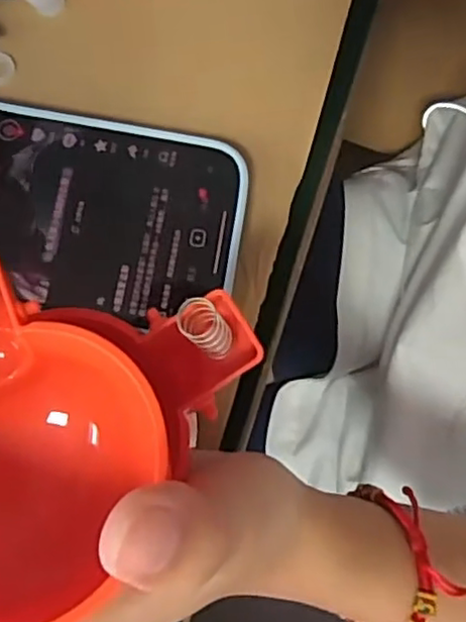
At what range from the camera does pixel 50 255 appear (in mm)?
226

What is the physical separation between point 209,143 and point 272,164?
0.087ft

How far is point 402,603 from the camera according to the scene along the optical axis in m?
0.23

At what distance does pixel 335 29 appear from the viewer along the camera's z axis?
25.9 cm

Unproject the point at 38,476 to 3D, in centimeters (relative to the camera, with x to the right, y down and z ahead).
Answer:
(-4.6, 3.8, 15.9)

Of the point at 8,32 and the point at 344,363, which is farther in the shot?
the point at 344,363

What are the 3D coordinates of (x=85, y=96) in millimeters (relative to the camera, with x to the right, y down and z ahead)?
(-57, -83, 245)

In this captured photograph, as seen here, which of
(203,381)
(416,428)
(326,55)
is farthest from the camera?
(416,428)

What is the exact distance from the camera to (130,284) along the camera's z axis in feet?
0.74

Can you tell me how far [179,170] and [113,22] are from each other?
0.07 m

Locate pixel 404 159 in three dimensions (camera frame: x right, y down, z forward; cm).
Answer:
(12.4, -11.0, 46.9)

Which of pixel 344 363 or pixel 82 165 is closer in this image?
pixel 82 165

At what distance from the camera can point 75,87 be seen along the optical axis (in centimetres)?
24.5

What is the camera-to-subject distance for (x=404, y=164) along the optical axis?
1.526ft

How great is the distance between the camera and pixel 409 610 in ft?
0.74

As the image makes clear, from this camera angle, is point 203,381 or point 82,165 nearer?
point 203,381

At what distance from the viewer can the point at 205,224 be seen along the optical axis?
233 mm

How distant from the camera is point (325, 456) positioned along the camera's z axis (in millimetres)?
411

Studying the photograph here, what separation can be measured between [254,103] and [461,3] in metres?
0.27

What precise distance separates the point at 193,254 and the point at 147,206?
0.02 m

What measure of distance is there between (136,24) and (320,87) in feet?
0.26

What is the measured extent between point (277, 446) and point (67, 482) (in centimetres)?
27.2

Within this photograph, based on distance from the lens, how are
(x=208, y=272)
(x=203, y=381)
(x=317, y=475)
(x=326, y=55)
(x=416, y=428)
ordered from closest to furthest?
(x=203, y=381), (x=208, y=272), (x=326, y=55), (x=416, y=428), (x=317, y=475)
